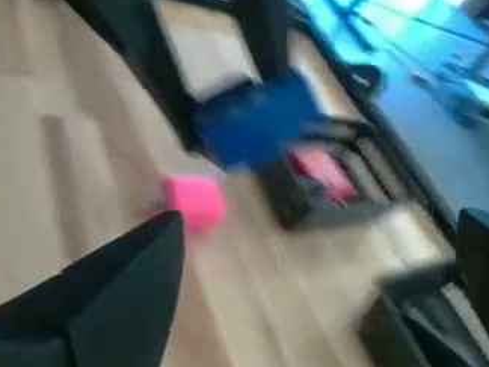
If the camera focused exactly on the red-pink block at column 192, row 191, would the small blue block at column 255, row 115 be blurred because it lies in front of the focus or behind the focus?
in front of the focus
If depth is the z coordinate along the optical axis, pointing away from the lens, is the depth of the red-pink block at column 192, row 191 higher than that of the small blue block at column 255, row 115?
yes
